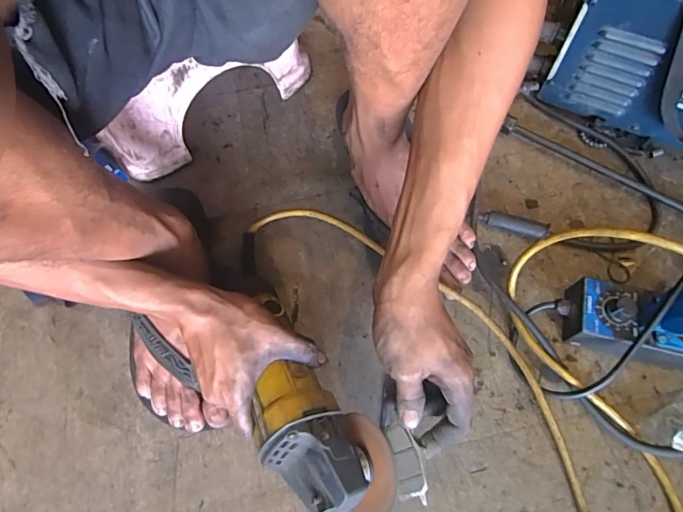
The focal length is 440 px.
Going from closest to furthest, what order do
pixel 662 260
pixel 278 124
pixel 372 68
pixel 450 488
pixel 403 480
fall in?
pixel 372 68, pixel 403 480, pixel 450 488, pixel 662 260, pixel 278 124

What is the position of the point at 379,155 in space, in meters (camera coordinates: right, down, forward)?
(0.036, -0.096, 0.423)

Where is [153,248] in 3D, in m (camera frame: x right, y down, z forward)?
(-0.159, -0.006, 0.373)

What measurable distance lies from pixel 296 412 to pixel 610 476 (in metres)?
0.302

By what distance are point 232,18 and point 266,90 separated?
28.5 centimetres

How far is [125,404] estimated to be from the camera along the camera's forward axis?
1.475ft

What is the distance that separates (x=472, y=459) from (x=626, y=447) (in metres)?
0.144

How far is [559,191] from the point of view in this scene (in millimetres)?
539

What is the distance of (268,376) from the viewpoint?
36.8cm

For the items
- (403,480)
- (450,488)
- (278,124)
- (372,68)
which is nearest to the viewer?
(372,68)

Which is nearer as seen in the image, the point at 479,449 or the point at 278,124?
the point at 479,449

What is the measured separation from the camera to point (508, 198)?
21.14 inches

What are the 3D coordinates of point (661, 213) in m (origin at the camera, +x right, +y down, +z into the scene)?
(0.371, -0.050, 0.514)

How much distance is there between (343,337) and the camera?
46.9cm

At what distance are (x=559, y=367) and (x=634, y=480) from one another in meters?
0.116

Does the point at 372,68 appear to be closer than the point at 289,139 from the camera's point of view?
Yes

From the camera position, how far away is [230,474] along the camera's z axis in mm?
420

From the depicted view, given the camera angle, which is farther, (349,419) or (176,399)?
(176,399)

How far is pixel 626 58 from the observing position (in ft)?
1.616

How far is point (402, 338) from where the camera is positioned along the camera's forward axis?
0.311m

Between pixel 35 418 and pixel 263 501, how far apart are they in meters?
0.249

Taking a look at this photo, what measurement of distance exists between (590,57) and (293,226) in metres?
0.394

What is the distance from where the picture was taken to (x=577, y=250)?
501 mm
